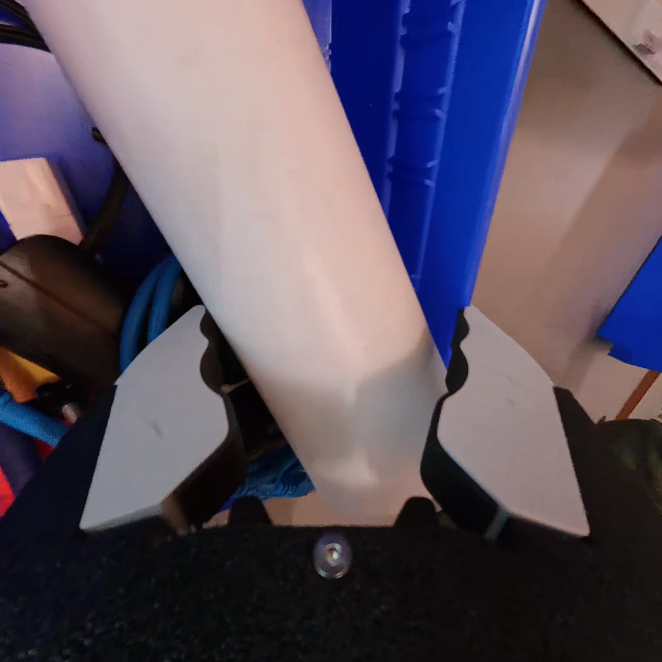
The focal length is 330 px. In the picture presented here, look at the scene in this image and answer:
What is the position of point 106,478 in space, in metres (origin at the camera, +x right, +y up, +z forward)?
(-0.043, -0.028, 0.064)

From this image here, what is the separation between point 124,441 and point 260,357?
4.3cm

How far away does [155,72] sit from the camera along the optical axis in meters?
0.075

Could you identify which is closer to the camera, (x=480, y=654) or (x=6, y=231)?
(x=480, y=654)

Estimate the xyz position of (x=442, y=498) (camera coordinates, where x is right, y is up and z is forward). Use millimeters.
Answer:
(24, -37, 72)

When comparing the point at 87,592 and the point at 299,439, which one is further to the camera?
the point at 299,439

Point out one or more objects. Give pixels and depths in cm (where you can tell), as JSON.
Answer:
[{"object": "blue cable", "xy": [137, 315]}, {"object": "white cylinder", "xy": [240, 193], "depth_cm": 8.3}, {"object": "black adapter", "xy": [42, 299], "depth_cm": 10.4}, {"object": "blue bin", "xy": [422, 109], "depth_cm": 12.5}]

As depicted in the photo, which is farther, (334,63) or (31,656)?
(334,63)

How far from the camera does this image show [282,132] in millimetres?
81

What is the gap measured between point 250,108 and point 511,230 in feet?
0.888

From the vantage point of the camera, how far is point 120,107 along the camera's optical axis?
0.080m

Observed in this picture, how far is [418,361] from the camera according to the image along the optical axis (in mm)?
113

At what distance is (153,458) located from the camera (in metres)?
0.068

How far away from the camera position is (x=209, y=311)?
110 mm

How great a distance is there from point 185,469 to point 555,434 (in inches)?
3.10

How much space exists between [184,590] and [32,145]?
0.167 meters

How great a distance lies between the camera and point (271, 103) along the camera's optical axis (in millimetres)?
79

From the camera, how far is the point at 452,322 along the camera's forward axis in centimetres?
14.1
